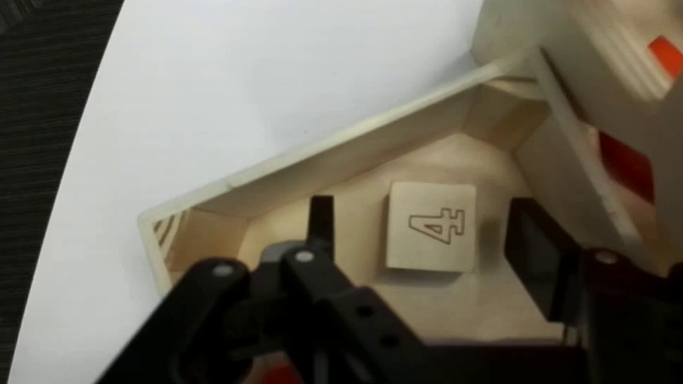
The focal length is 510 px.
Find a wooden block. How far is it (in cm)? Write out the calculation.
Position in the image: (431, 226)
Endpoints: (387, 225), (476, 229)
Size in pixels = √((476 − 387)² + (229 − 225)²) = 89 px
True size ≈ 3.2 cm
Depth = focal length × true size / size in pixels = 510 × 3.2 / 89 = 18.3 cm
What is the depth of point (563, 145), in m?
0.16
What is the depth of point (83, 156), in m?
0.24
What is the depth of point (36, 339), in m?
0.23
